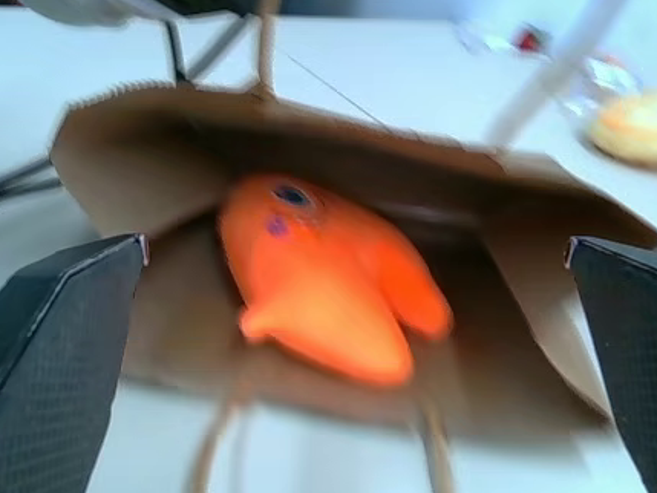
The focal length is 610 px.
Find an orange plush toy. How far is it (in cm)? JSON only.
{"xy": [330, 276], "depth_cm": 24.0}
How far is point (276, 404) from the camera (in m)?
0.24
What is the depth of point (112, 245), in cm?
9.2
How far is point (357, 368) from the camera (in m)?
0.23
